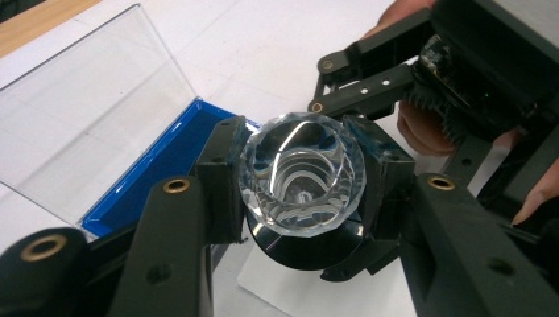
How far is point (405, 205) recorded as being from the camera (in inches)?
3.28

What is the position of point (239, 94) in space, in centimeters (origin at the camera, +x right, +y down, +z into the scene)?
(-3.8, -6.2, 28.0)

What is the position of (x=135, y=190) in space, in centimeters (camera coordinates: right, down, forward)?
(-10.2, 2.3, 20.2)

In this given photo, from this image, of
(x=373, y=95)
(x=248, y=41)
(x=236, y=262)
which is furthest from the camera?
(x=248, y=41)

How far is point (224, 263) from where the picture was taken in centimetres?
19.1

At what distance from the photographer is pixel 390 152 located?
0.278ft

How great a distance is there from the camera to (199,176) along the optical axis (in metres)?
0.081

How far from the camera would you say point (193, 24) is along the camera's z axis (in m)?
0.343

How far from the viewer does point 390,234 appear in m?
0.088

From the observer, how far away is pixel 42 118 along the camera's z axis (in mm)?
168

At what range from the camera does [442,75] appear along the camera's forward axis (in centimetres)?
11.8

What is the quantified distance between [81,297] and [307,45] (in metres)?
0.321

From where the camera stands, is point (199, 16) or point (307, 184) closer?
point (307, 184)

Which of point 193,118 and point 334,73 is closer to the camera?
point 334,73

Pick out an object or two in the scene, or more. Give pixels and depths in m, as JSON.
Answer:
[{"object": "open blue case", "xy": [158, 164], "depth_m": 0.214}, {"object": "crystal", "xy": [301, 173], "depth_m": 0.092}]

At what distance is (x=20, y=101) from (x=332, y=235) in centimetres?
18.0

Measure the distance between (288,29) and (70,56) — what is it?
240 millimetres

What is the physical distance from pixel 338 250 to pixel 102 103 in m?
0.185
